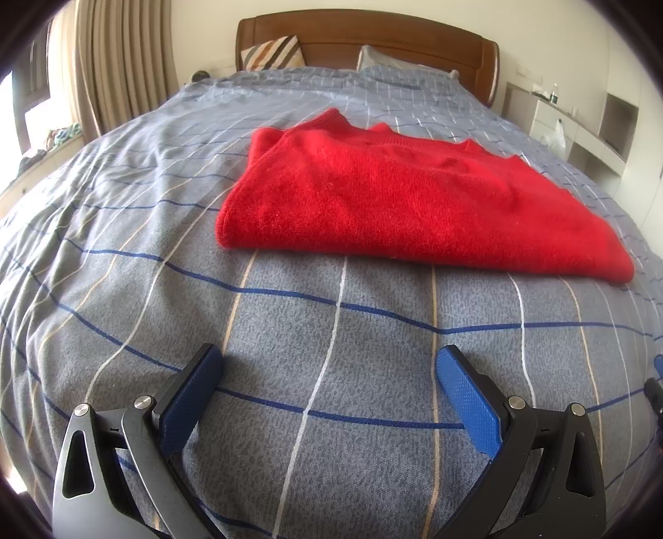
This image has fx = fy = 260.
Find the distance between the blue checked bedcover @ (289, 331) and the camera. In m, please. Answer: Approximately 0.095 metres.
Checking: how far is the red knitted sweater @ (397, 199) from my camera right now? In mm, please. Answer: Approximately 131 millimetres.
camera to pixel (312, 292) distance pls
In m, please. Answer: Approximately 0.108 metres.
